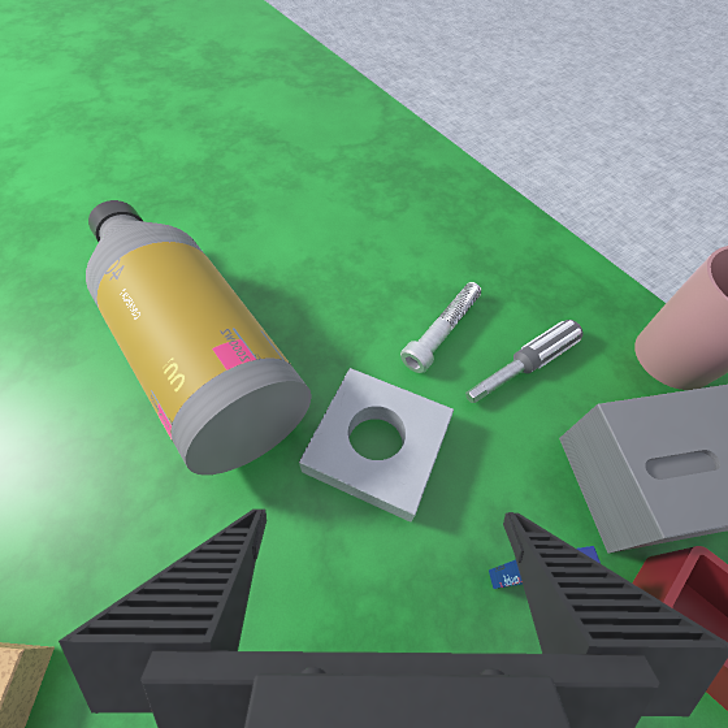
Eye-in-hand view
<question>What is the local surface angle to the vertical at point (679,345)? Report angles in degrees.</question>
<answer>2</answer>
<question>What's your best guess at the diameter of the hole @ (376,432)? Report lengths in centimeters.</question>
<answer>3.0</answer>
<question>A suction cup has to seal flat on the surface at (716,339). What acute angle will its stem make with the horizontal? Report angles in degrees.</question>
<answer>2</answer>
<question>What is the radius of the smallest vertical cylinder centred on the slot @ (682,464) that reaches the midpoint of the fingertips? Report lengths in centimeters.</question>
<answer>13.8</answer>
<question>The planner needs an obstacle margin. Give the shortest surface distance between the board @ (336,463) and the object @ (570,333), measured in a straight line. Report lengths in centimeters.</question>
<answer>1.6</answer>
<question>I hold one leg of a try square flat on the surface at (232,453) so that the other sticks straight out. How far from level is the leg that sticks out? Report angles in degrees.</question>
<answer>0</answer>
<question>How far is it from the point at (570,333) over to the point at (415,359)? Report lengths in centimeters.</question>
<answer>9.7</answer>
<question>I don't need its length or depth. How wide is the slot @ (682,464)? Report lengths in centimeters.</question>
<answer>0.9</answer>
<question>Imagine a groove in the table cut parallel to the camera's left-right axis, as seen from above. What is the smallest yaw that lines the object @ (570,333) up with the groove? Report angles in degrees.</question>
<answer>34</answer>
